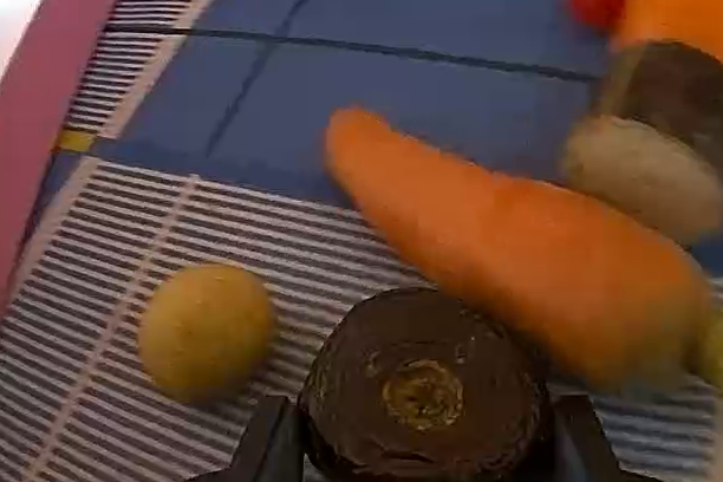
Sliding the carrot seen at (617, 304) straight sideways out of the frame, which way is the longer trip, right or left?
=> left
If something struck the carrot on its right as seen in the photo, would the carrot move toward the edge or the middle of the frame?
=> the middle
